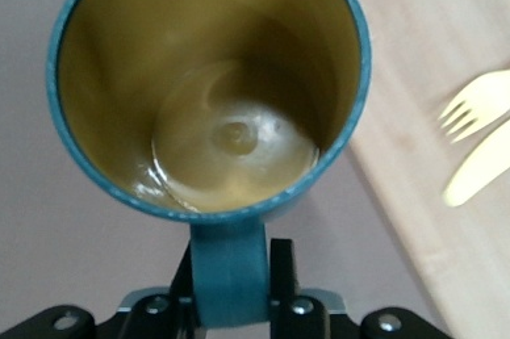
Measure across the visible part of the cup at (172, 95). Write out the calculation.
True size ≈ 7.3 cm
Endpoints: (51, 40), (328, 166)
Apparent size = √((328 − 51)² + (166 − 40)²) = 304 px
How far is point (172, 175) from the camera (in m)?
0.194
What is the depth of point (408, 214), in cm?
28.6
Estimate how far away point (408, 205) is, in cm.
28.7
